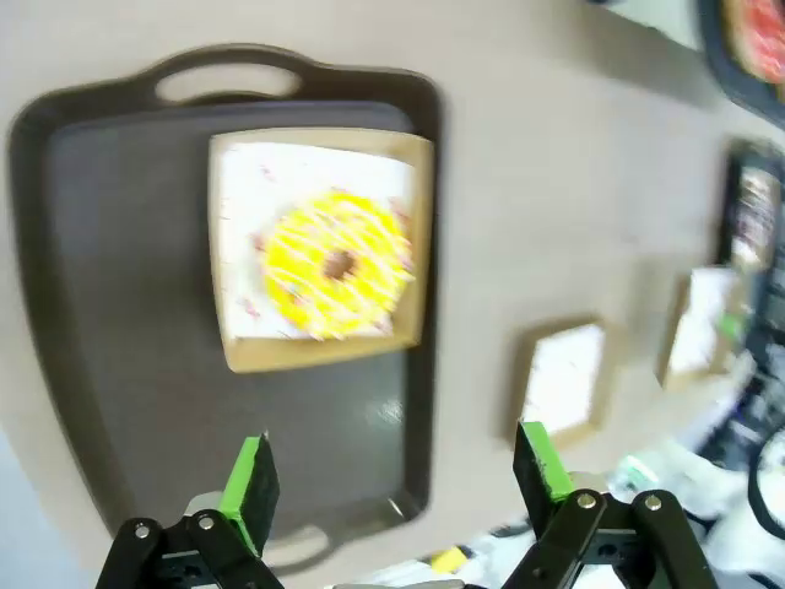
**Across, is the yellow donut @ (336, 254) bigger than 4 centimetres? True or false?**
True.

**Say the depth of the yellow donut @ (336, 254). In centimeters, please. Reply in plain English.**
That's 27.2 centimetres.

